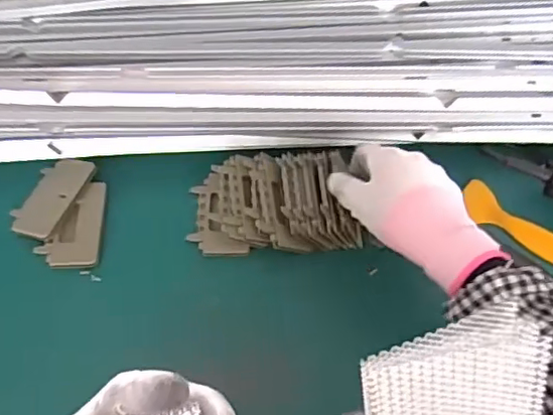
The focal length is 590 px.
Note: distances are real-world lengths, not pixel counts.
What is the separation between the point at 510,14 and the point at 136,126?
0.37m

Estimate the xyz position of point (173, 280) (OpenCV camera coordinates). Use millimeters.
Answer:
(-90, 64, 521)

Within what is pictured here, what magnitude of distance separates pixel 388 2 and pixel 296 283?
0.29 meters

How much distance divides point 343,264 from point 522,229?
0.561 feet

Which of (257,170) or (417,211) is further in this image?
(257,170)

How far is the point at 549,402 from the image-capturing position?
37.4 cm

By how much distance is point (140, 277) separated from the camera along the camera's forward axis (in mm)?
522

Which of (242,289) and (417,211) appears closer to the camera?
(417,211)

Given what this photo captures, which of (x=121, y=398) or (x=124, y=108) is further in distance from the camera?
(x=124, y=108)

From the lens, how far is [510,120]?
21.26 inches

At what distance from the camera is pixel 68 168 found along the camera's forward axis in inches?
22.28

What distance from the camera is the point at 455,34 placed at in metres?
0.56

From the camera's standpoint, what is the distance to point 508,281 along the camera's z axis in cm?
38.3

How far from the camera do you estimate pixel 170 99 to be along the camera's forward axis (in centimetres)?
54.5

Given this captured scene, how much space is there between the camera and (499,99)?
1.781 feet

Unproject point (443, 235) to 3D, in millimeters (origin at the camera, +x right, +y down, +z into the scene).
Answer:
(119, 20, 423)

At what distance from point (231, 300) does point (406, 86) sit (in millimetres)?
251

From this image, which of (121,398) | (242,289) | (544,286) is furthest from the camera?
(242,289)

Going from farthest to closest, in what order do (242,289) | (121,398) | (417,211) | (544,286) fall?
(242,289) > (417,211) > (544,286) > (121,398)

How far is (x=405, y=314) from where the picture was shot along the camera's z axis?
516mm

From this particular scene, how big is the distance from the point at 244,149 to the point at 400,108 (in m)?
0.15

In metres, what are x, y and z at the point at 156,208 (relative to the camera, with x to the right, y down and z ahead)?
(-0.111, 0.001, 0.549)

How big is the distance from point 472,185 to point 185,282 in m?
0.29
